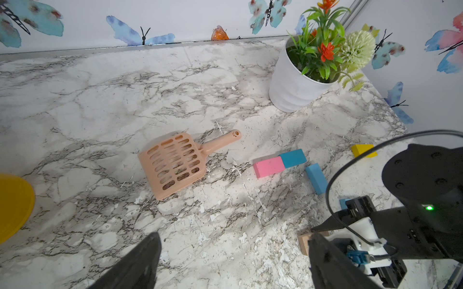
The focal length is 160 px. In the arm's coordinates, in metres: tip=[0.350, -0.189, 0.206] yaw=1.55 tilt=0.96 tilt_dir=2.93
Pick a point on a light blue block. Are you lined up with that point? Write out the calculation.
Light blue block: pixel (314, 172)
Spot straight below the gripper: (203, 236)
Error right in the image ≈ 0.225 m
Error up in the image ≈ 0.114 m
Image right, in the arm's axes = (cos(yaw), sin(yaw)) = (cos(1.55), sin(1.55)) = (0.021, 1.000)
Image up, in the arm's axes = (-sin(yaw), cos(yaw)) = (-1.000, 0.021)
Move = error right × image right + error up × image up = 0.225 × (0.021, 1.000) + 0.114 × (-1.000, 0.021) = (-0.109, 0.227) m
New position = tip + move = (0.350, -0.189) + (-0.109, 0.227) = (0.241, 0.038) m
Length of the move = √((-0.109)² + 0.227²) = 0.252 m
Lined up (within 0.02 m)? 0.252 ≥ 0.02, so no
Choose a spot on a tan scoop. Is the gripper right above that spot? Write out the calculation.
Tan scoop: pixel (172, 161)
Spot straight below the gripper: (203, 236)
Error right in the image ≈ -0.062 m
Error up in the image ≈ 0.106 m
Image right, in the arm's axes = (cos(yaw), sin(yaw)) = (cos(1.55), sin(1.55)) = (0.021, 1.000)
Image up, in the arm's axes = (-sin(yaw), cos(yaw)) = (-1.000, 0.021)
Move = error right × image right + error up × image up = -0.062 × (0.021, 1.000) + 0.106 × (-1.000, 0.021) = (-0.107, -0.060) m
New position = tip + move = (0.350, -0.189) + (-0.107, -0.060) = (0.243, -0.249) m
Length of the move = √((-0.107)² + (-0.060)²) = 0.123 m
Lined up (within 0.02 m)? 0.123 ≥ 0.02, so no
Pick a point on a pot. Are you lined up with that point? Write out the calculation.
Pot: pixel (295, 89)
Spot straight below the gripper: (203, 236)
Error right in the image ≈ 0.158 m
Error up in the image ≈ 0.250 m
Image right, in the arm's axes = (cos(yaw), sin(yaw)) = (cos(1.55), sin(1.55)) = (0.021, 1.000)
Image up, in the arm's axes = (-sin(yaw), cos(yaw)) = (-1.000, 0.021)
Move = error right × image right + error up × image up = 0.158 × (0.021, 1.000) + 0.250 × (-1.000, 0.021) = (-0.247, 0.163) m
New position = tip + move = (0.350, -0.189) + (-0.247, 0.163) = (0.103, -0.026) m
Length of the move = √((-0.247)² + 0.163²) = 0.296 m
Lined up (within 0.02 m)? 0.296 ≥ 0.02, so no
